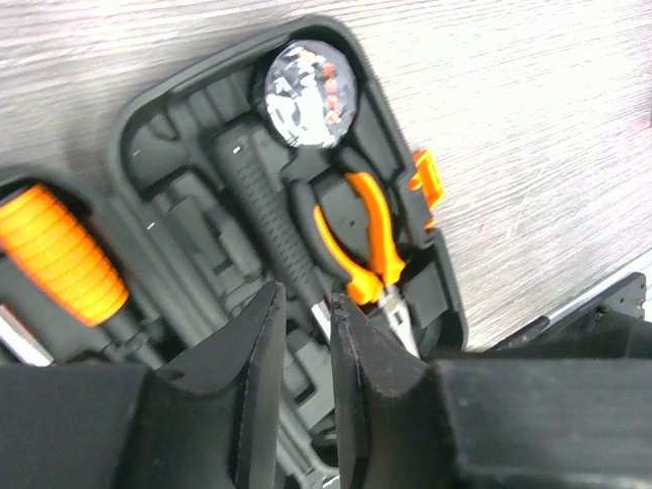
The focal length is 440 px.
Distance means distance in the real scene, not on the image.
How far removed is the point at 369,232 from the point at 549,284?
0.787 ft

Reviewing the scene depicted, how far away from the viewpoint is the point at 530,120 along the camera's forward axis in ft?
1.178

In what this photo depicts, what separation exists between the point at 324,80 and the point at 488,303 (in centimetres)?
24.4

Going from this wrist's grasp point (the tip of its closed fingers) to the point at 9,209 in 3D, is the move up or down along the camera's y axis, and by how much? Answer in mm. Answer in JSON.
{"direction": "up", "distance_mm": 32}

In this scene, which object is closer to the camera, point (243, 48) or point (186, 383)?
point (186, 383)

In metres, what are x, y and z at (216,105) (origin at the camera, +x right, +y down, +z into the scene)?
(-0.057, -0.072, 0.225)

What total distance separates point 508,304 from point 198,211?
0.965ft

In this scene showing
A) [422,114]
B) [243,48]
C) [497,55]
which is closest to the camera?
[243,48]

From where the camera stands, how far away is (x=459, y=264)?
1.145ft

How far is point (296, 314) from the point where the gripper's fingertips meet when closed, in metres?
0.109

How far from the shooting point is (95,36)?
0.196m

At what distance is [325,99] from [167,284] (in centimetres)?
12.2

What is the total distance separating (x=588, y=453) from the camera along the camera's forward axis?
3.1cm

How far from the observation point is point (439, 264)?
0.290 meters

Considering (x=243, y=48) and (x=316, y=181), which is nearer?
(x=243, y=48)

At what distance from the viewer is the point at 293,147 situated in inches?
9.18

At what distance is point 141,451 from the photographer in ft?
0.107

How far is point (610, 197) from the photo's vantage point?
1.453ft

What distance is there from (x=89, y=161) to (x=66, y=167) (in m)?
0.010

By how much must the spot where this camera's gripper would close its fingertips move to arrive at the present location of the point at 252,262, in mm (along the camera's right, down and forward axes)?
(-31, -9, 78)

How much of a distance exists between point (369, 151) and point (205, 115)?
0.091 metres

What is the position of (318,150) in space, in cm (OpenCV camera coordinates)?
(-0.4, -5.3, 24.7)

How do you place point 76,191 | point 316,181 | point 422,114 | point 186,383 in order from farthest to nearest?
point 422,114, point 316,181, point 76,191, point 186,383

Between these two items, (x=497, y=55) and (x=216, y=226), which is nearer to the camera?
(x=216, y=226)

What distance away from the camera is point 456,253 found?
34.4cm

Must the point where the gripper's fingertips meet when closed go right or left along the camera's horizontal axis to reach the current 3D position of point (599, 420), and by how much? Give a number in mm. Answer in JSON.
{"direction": "right", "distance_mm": 27}

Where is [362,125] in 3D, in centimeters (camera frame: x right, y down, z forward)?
(2.0, -6.6, 24.4)
